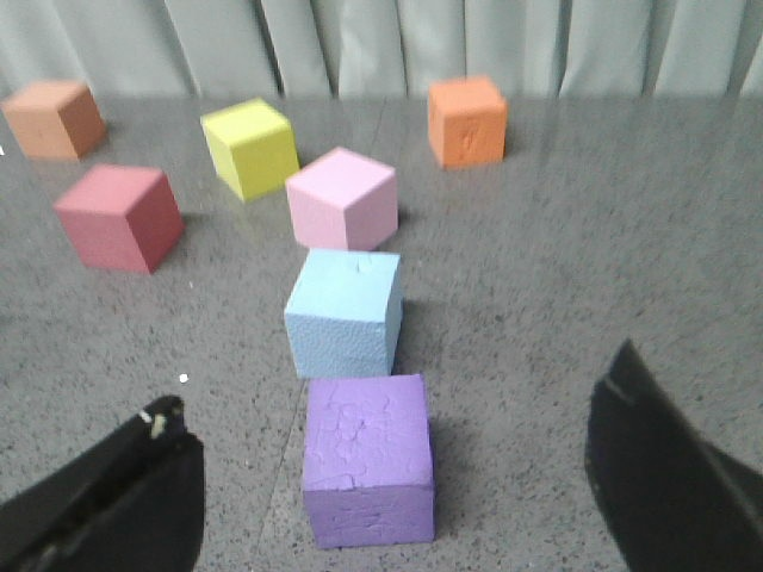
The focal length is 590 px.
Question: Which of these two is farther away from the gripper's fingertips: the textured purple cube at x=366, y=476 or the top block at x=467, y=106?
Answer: the top block

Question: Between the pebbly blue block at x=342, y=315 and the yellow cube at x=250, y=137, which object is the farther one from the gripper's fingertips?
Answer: the yellow cube

